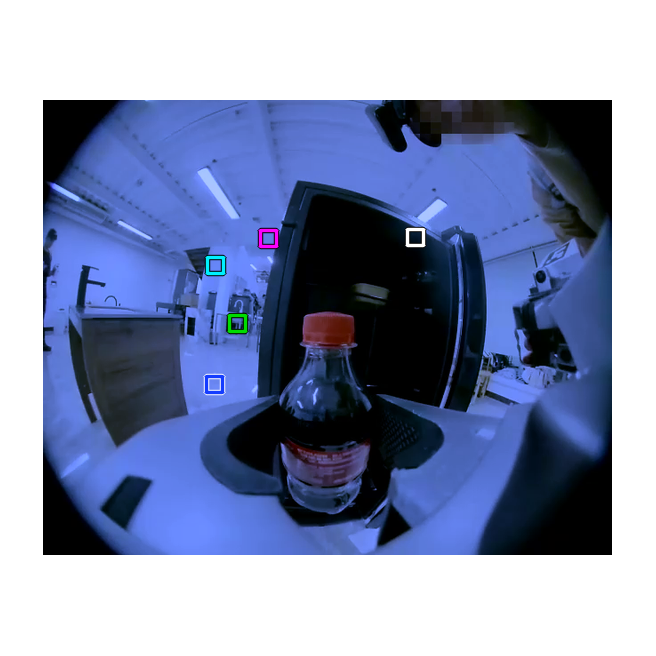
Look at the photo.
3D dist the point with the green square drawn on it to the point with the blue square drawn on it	7.0 feet
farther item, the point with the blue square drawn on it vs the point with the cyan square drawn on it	The point with the cyan square drawn on it
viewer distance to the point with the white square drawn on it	0.7 feet
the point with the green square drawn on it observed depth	9.5 feet
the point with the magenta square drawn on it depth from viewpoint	9.5 feet
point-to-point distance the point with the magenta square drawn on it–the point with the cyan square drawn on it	5.6 feet
